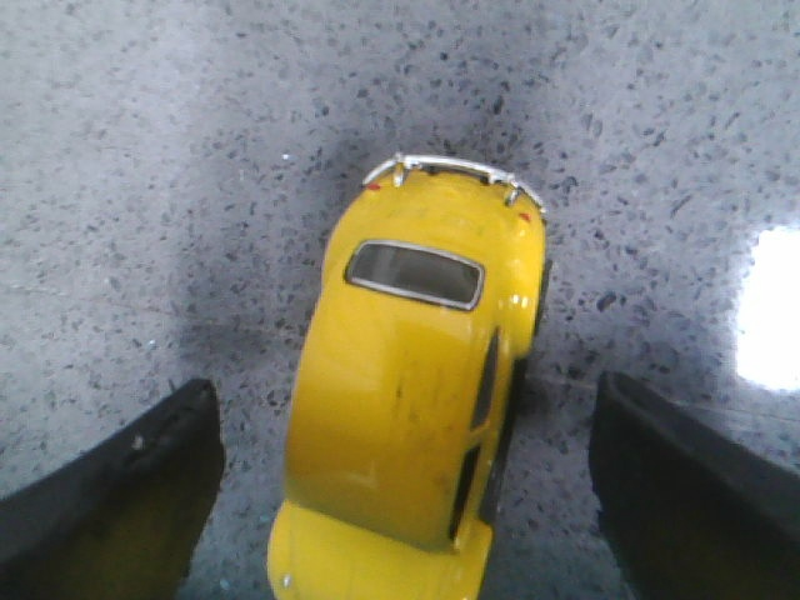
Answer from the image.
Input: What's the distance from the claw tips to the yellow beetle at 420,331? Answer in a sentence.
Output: The yellow beetle at 420,331 lies roughly 2.5 centimeters from the fingertips.
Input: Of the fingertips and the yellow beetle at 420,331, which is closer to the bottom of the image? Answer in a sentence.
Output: The fingertips are closer to the bottom edge than the yellow beetle at 420,331.
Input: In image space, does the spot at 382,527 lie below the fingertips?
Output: Yes.
